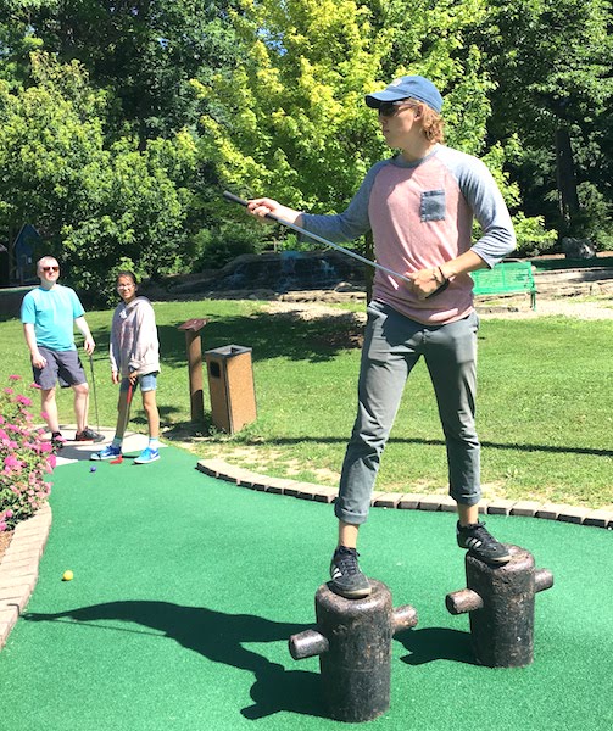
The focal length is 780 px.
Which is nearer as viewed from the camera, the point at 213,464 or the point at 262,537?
the point at 262,537

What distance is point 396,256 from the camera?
9.97 ft

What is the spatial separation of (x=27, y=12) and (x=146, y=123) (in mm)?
5795

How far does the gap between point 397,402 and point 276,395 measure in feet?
23.4

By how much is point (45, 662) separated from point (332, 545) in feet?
5.78

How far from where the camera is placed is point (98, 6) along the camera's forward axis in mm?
28094

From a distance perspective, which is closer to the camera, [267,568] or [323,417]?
[267,568]

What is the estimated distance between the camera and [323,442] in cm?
732

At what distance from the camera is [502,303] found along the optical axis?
17.9 metres

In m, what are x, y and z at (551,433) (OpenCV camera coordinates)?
(2.28, 0.63, 7.27)

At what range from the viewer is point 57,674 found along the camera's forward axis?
3299mm

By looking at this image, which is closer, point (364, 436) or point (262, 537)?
point (364, 436)

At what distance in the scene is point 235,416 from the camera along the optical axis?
8.07 metres

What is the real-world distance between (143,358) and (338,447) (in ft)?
6.24

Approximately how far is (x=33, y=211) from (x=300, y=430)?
16813mm

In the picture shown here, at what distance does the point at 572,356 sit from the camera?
11688 mm

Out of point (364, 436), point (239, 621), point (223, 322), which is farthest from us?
point (223, 322)

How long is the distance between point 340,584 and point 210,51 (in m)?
28.5

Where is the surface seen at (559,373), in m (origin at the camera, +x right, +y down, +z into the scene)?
(3.34, 0.10, 10.30)

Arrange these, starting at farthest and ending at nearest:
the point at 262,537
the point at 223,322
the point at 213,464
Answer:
the point at 223,322
the point at 213,464
the point at 262,537

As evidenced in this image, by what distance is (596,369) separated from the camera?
1036cm

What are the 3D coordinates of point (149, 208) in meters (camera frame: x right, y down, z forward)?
(-4.48, -4.47, 22.31)

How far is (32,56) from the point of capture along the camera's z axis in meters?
24.9
